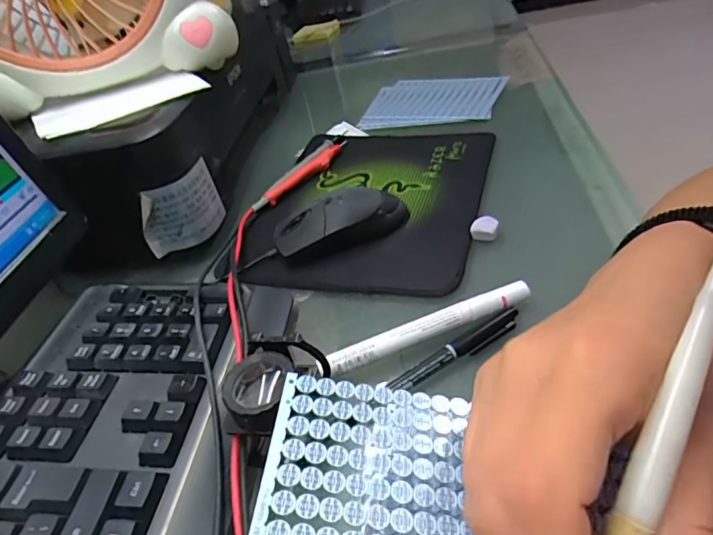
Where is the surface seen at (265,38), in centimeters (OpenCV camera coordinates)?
(-12.4, -31.1, 67.5)

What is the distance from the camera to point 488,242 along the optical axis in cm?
38.2

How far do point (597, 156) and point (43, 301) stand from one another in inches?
20.72

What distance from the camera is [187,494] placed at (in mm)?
247

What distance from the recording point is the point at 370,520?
0.172 m

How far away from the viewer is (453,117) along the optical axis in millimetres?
557

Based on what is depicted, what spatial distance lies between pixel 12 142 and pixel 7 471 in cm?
21.6

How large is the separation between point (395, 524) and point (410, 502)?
10 millimetres

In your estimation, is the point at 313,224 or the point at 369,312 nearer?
the point at 369,312

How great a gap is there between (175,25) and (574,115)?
0.379 metres

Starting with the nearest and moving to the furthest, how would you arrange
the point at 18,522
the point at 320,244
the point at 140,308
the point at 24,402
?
the point at 18,522 → the point at 24,402 → the point at 140,308 → the point at 320,244

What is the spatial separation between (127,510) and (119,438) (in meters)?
0.049

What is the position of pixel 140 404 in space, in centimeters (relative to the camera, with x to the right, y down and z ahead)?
(-12.2, 7.8, 28.1)

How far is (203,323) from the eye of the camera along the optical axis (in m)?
0.325

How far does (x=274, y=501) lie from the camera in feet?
0.564

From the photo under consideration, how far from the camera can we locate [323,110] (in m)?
1.114

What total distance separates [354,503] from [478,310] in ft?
0.543

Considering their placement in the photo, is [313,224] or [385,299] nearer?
[385,299]

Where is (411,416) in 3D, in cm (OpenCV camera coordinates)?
(2.3, 6.2, 20.7)

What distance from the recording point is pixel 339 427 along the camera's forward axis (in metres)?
0.199

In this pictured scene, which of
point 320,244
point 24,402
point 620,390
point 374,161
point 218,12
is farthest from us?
point 374,161

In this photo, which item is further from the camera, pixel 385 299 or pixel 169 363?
pixel 385 299

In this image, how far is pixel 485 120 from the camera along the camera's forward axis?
1.769ft
